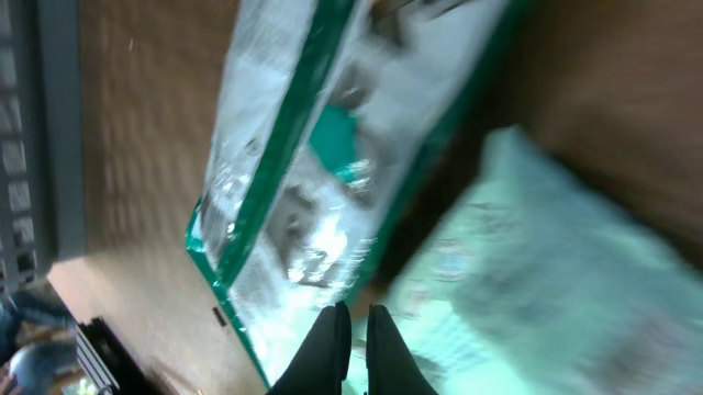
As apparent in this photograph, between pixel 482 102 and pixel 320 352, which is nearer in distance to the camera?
pixel 320 352

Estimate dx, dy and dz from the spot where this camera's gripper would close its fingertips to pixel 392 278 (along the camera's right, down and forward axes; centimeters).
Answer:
(2.1, 0.3, 7.2)

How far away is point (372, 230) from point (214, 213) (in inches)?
4.25

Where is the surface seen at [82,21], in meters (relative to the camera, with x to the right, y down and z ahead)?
(-0.225, -0.148, 0.299)

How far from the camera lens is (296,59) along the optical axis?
0.507 ft

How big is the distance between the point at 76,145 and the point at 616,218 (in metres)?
0.413

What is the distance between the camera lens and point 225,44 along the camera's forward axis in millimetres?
204

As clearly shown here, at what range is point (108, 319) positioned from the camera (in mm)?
401

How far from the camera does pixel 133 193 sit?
11.95 inches

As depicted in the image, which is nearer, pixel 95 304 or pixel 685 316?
pixel 685 316

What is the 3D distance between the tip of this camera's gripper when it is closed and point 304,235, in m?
0.069

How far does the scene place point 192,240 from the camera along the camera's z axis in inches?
9.17

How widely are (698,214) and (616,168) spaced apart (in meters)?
0.023

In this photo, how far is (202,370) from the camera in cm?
29.1

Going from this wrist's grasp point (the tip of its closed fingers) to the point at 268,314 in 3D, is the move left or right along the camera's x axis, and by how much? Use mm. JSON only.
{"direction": "left", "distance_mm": 42}

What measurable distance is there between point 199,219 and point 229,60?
0.320 feet

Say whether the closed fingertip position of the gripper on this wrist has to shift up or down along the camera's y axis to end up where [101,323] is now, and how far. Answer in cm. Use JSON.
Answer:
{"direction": "down", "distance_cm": 11.4}

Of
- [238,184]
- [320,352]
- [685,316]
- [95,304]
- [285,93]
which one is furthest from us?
[95,304]

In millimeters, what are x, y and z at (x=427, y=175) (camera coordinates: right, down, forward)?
(33, -9, 147)

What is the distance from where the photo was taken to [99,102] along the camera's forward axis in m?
0.308

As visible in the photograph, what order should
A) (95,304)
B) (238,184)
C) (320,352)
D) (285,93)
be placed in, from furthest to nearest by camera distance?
(95,304) > (238,184) > (285,93) > (320,352)

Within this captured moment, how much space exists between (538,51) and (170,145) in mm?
237

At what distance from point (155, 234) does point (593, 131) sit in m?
0.305

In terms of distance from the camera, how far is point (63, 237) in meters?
0.363

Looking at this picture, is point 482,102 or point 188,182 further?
point 188,182

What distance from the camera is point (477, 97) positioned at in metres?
0.130

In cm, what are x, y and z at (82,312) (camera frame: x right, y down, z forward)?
(-33.8, 14.8, 44.9)
